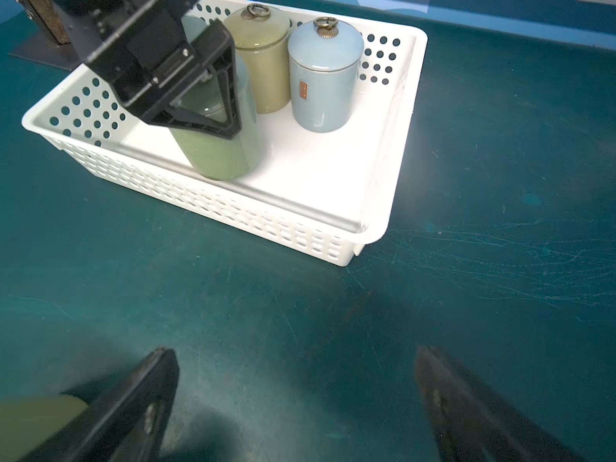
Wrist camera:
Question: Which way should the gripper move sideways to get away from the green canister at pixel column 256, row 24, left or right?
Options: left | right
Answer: right

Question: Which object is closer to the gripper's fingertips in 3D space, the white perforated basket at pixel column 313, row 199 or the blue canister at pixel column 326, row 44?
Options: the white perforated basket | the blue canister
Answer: the white perforated basket

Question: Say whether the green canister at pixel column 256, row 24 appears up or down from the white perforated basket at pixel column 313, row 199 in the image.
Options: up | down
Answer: up

